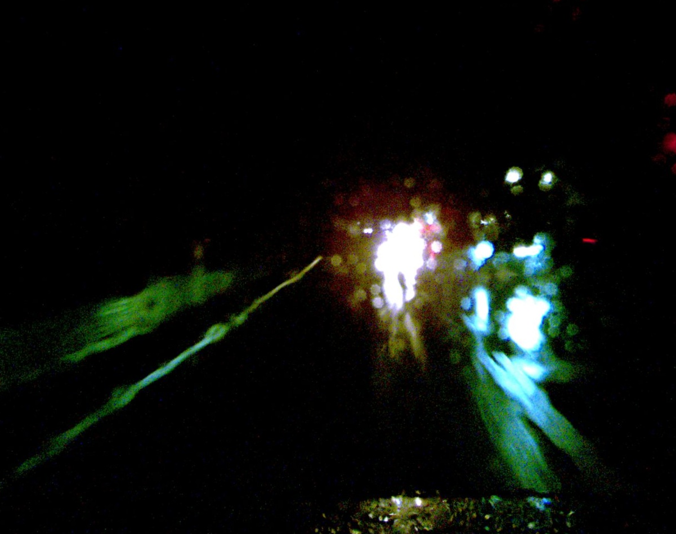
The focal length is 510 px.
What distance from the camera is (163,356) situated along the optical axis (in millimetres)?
6773

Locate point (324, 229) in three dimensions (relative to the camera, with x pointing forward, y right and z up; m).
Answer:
(61.19, -1.56, 4.50)

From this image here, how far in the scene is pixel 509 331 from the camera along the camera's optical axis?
314 inches

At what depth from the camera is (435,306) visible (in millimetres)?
10359

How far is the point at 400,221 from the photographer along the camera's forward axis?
156 ft

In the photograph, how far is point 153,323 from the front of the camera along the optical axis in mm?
7515

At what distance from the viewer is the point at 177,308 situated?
27.5 ft

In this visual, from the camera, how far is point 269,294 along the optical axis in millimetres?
12362

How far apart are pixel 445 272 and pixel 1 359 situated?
48898 mm

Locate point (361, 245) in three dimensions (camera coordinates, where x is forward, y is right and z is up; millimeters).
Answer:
(37390, 1711, 1550)

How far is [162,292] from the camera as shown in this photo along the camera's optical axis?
8.06 m

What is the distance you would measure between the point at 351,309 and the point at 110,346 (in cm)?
493

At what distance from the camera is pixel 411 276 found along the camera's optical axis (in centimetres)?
1644

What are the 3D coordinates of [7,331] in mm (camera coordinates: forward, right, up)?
(4689, -2795, -542)

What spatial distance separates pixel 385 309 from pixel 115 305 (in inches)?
204

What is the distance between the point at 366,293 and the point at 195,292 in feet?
15.8
